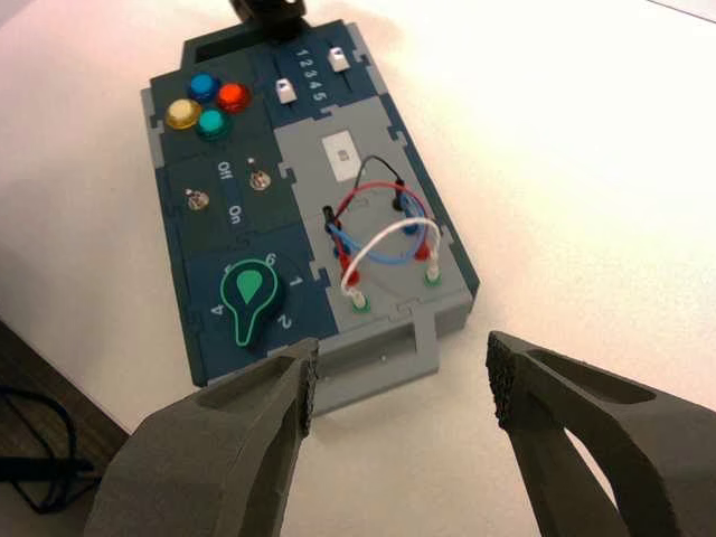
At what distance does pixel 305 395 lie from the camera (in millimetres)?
127

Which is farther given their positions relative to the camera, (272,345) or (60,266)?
(60,266)

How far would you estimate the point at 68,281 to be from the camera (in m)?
0.489

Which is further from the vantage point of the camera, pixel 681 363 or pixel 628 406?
pixel 681 363

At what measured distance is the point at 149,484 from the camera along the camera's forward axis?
70mm

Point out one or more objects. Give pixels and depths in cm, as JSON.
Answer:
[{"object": "white label", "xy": [339, 157], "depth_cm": 40.9}]

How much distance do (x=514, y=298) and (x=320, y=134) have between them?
0.226 meters

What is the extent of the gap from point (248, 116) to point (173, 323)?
0.675ft

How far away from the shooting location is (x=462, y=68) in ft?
1.762

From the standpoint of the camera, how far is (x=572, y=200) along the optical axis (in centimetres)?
45.5

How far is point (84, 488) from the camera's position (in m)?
0.674

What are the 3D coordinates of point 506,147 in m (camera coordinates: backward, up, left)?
(-0.488, 0.127, -0.155)

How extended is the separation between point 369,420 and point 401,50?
1.375 ft

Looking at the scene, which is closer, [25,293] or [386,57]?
[25,293]

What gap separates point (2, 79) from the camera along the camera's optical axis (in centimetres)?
61.8

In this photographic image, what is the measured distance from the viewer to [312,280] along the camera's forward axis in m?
0.364

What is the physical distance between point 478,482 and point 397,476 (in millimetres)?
63

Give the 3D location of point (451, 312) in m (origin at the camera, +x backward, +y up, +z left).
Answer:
(-0.343, -0.032, -0.068)
